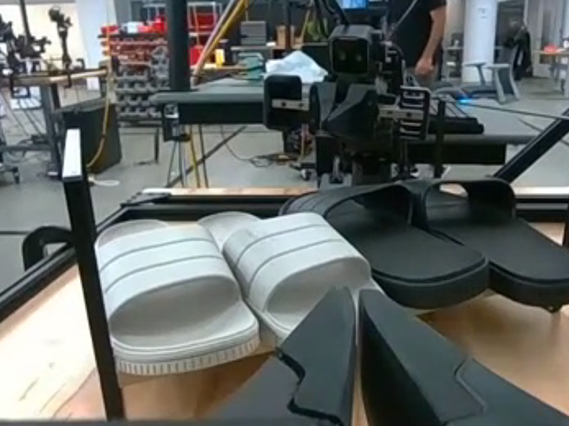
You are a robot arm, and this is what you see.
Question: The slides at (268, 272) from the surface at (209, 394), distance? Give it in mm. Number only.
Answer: 108

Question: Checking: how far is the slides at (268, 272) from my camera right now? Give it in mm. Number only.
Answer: 366

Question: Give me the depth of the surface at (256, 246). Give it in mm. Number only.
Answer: 397

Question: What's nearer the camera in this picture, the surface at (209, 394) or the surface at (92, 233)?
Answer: surface at (92, 233)

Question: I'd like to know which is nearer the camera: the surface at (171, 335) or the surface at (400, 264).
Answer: surface at (171, 335)

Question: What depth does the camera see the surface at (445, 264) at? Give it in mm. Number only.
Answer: 427

